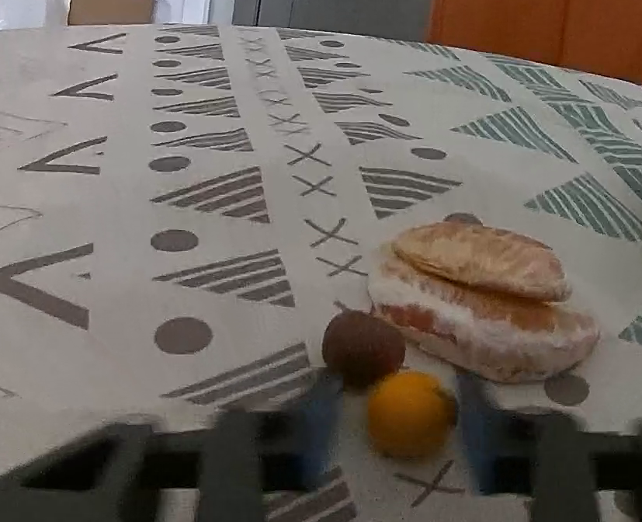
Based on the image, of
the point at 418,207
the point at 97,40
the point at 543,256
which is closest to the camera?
the point at 543,256

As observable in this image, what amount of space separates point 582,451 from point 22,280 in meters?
0.18

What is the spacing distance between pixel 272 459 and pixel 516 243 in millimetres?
144

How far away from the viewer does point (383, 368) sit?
170 millimetres

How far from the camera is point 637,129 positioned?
0.40 metres

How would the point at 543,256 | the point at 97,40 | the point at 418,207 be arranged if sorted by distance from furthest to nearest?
the point at 97,40
the point at 418,207
the point at 543,256

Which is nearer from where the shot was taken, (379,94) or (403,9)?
(379,94)

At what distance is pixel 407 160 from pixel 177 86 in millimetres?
149

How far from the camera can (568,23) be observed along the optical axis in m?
0.73

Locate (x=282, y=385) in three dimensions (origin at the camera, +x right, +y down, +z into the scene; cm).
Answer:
(-1.2, 3.8, 17.4)

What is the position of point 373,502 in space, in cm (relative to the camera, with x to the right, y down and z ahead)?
(1.3, 6.5, 14.6)

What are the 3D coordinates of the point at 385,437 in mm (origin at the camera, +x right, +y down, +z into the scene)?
(16, 46, 146)

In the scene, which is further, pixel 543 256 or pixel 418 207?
pixel 418 207

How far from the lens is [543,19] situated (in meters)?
0.70

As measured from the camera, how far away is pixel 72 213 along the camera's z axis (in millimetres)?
222

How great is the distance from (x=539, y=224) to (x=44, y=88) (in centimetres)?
29.0

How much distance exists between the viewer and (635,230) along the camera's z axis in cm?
26.8

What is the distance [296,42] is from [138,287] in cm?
28.9

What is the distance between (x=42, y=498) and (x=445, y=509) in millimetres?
112

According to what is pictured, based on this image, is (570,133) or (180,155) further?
(570,133)

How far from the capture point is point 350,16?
158.2 centimetres

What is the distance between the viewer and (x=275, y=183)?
10.00 inches

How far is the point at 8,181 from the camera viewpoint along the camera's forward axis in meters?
0.23
